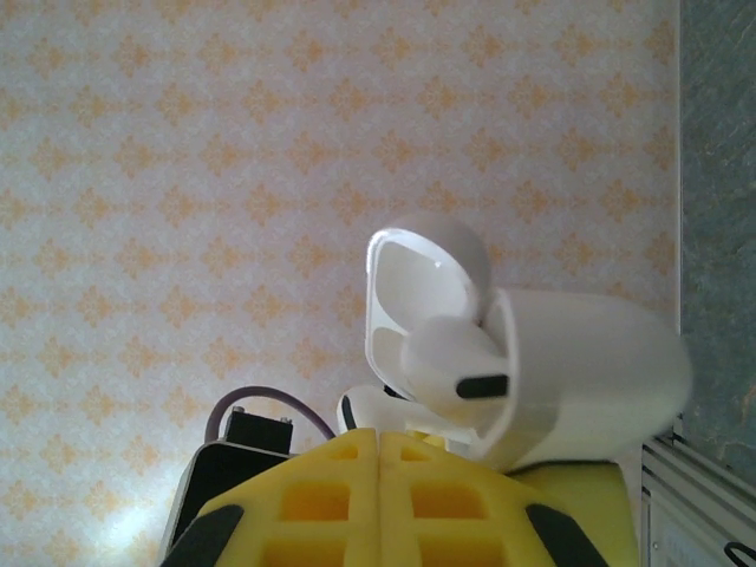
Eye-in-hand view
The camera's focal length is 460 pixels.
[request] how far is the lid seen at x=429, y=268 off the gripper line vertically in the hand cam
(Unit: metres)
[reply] 0.040 m up
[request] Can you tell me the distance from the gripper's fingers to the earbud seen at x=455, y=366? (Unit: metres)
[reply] about 0.037 m
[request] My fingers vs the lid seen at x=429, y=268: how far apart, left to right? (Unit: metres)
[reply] 0.008 m right
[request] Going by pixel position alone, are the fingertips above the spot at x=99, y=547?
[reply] yes
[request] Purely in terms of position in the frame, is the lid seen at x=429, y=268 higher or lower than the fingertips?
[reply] higher
